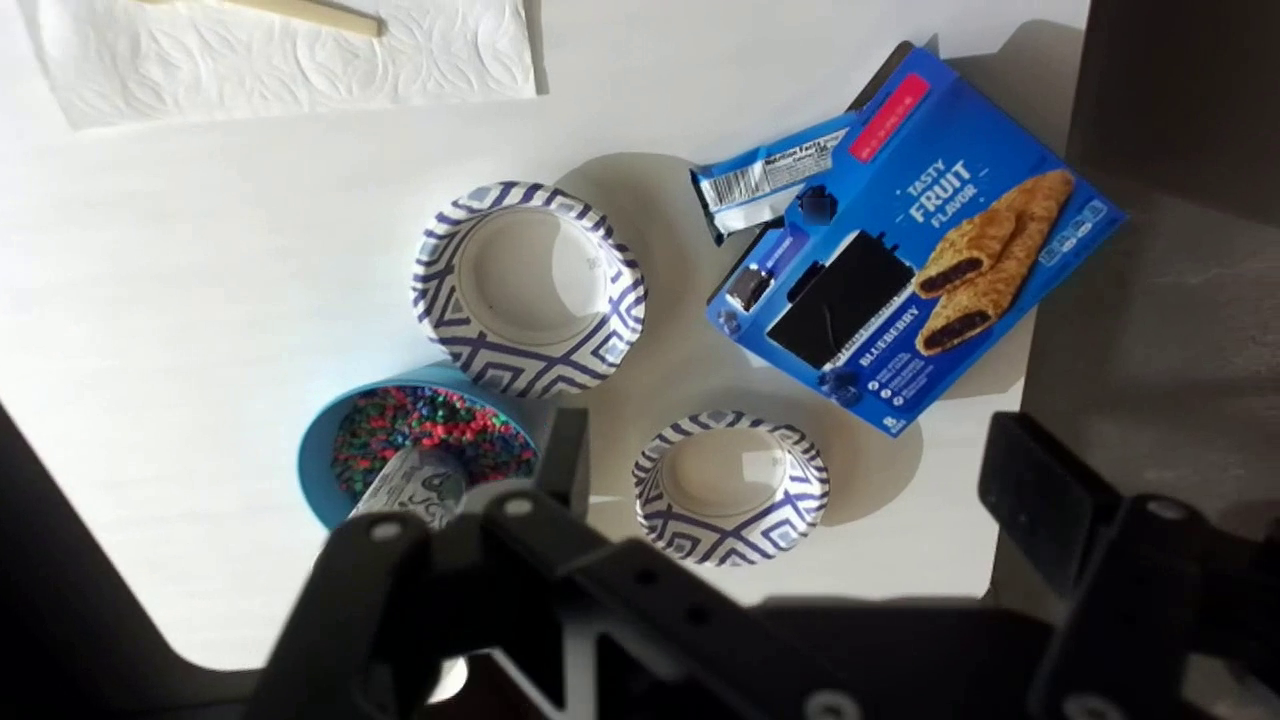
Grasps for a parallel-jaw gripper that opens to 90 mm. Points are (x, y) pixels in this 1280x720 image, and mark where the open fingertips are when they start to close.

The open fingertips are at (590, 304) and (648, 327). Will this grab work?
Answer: Yes

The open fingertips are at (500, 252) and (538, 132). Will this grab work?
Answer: Yes

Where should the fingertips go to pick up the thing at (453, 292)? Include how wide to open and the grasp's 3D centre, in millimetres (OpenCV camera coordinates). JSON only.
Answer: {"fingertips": [[403, 263], [479, 273]], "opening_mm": 50, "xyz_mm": [-134, -62, 482]}

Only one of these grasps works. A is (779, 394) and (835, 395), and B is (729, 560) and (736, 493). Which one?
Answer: B

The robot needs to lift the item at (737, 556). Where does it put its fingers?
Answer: [[759, 466], [849, 462]]

